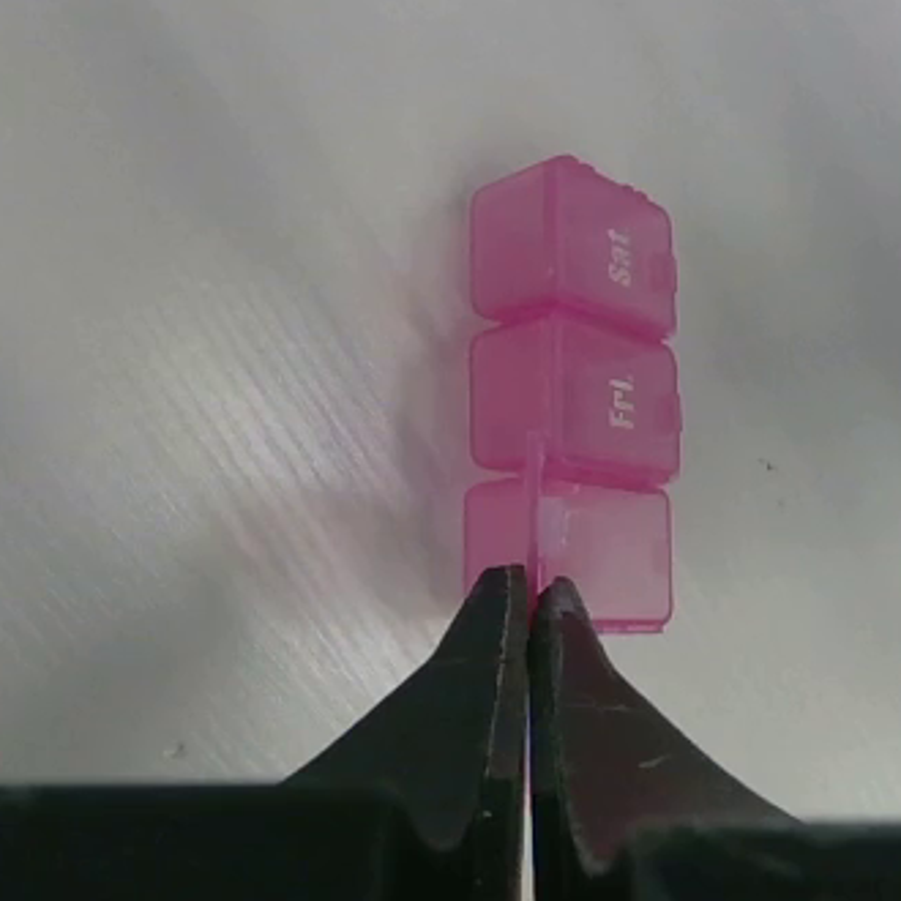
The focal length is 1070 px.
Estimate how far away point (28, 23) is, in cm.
16.9
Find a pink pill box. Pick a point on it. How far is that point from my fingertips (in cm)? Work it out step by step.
Where the fingertips would meet: pixel (525, 606), depth ≈ 14.9 cm
Pink pill box: pixel (574, 397), depth ≈ 19.0 cm
Ahead = object depth - fingertip depth = 19.0 - 14.9 = 4.1 cm
Right of the fingertips ≈ 0.9 cm
Down from the fingertips ≈ -3.2 cm
Straight-line distance = √(ahead² + right² + down²) = √(4.1² + 0.9² + (-3.2)²) = 5.3 cm
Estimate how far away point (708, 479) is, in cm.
24.4
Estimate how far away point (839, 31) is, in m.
0.285
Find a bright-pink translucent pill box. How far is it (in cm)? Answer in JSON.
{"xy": [563, 236], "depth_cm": 19.1}
